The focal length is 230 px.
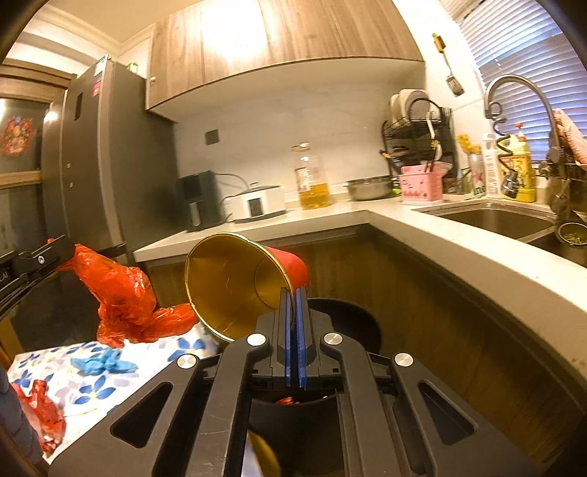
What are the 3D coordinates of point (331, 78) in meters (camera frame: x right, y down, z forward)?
(0.227, -0.941, 1.065)

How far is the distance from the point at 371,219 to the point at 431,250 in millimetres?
379

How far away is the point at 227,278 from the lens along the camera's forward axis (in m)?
0.158

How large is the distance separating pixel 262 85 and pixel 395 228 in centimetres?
107.1

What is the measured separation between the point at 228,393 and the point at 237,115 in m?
1.477

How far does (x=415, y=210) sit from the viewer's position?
0.617 meters

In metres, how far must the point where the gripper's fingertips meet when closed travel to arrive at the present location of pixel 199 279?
0.067

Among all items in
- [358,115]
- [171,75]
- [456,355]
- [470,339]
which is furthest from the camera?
[358,115]

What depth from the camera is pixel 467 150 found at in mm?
662

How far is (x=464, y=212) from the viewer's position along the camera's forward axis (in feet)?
1.954

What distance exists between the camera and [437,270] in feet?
1.206

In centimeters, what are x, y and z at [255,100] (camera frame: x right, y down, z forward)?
(-22.8, -86.9, 121.0)

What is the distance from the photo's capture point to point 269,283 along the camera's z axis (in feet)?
0.549

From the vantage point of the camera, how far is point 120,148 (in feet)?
2.485

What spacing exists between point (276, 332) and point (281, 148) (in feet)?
4.333

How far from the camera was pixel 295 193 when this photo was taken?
1.316 m

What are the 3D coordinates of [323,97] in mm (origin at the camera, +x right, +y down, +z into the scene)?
(195, -876, 1190)

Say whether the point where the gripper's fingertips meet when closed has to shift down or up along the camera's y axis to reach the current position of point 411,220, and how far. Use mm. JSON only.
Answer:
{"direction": "up", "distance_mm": 80}

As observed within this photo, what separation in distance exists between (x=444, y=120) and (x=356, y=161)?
1.955ft

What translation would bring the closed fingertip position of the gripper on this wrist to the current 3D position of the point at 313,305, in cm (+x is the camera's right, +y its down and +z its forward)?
(3.5, 7.5, 25.1)

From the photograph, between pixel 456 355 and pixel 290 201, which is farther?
pixel 290 201

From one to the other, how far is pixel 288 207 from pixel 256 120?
0.576 m

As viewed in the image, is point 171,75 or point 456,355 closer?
point 456,355

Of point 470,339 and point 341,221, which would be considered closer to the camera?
point 470,339

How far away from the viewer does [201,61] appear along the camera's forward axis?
0.835 meters

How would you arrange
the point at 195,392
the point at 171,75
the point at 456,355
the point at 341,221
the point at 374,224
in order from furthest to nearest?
the point at 171,75
the point at 341,221
the point at 374,224
the point at 456,355
the point at 195,392

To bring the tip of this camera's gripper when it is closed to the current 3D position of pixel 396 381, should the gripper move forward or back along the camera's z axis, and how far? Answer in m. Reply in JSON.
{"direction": "back", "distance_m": 0.070}
